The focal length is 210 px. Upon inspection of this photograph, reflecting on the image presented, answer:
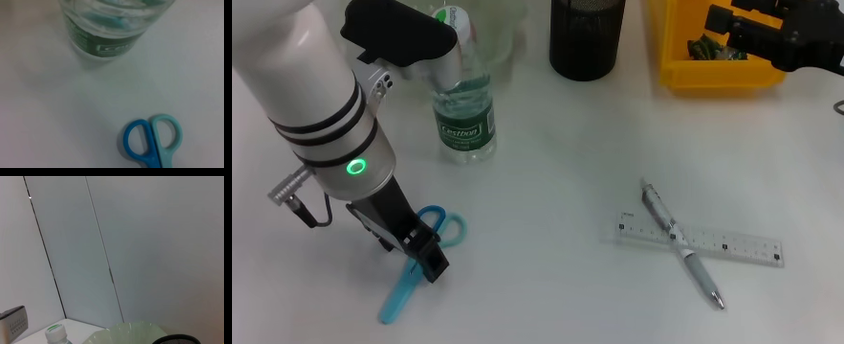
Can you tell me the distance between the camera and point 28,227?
88.5cm

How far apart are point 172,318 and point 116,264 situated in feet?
0.669

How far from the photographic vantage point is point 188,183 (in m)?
0.383

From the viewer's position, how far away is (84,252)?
0.695m

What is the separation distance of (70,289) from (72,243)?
213 mm

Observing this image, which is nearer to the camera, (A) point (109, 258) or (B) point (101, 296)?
(A) point (109, 258)

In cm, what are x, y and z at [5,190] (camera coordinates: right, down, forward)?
(-42.7, -27.6, 83.8)

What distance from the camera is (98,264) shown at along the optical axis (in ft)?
2.146

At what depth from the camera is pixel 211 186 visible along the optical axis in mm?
356

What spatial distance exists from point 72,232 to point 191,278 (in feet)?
1.442

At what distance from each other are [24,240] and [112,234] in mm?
471

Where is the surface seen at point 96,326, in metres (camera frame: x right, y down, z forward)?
(-0.064, 0.237, 0.768)

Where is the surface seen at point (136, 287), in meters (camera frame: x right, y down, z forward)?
(0.058, 0.072, 0.556)

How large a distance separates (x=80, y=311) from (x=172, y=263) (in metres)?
0.506

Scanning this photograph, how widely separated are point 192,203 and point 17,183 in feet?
2.463

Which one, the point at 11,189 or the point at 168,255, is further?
the point at 11,189

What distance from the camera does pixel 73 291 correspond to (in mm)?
839

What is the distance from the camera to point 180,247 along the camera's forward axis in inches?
16.84

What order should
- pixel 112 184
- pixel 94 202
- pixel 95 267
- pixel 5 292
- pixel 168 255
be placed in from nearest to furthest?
pixel 168 255 → pixel 112 184 → pixel 94 202 → pixel 95 267 → pixel 5 292

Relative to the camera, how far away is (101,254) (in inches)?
24.77

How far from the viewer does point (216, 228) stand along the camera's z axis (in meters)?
0.369

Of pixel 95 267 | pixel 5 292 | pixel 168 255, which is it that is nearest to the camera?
pixel 168 255

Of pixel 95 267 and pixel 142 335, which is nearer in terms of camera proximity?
pixel 142 335
